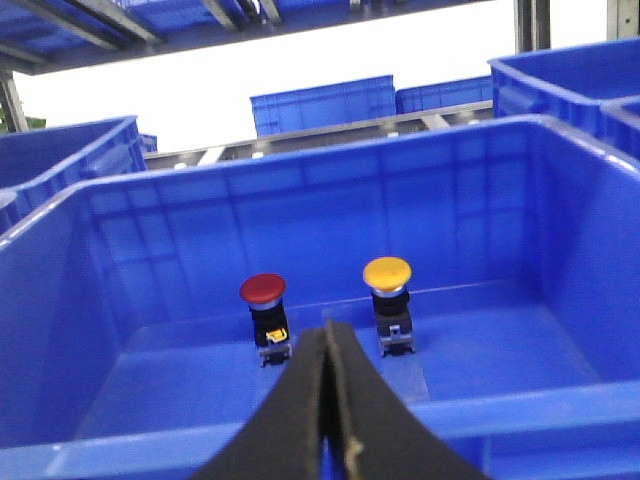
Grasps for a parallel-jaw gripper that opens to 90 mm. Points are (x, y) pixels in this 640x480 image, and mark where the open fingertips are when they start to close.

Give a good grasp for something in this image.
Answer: [[355, 302], [426, 296]]

